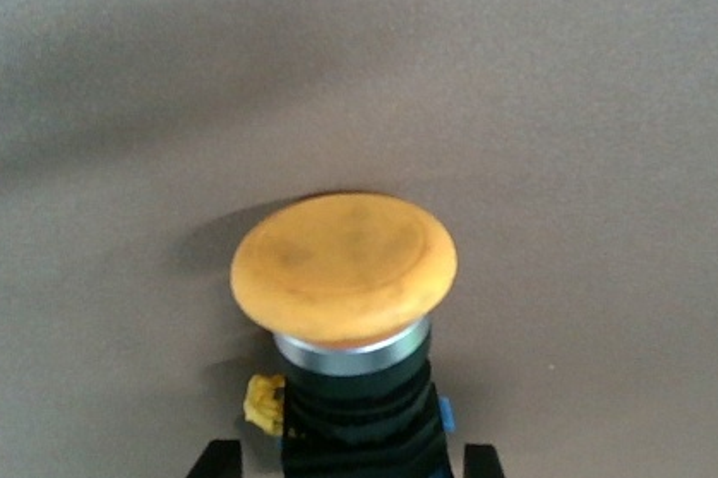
Operator: Quick check: width of the button? Use inches.
Robot: 1.5 inches
Operator: I want to know how far the button is from the camera. Use inches.
Robot: 4.4 inches
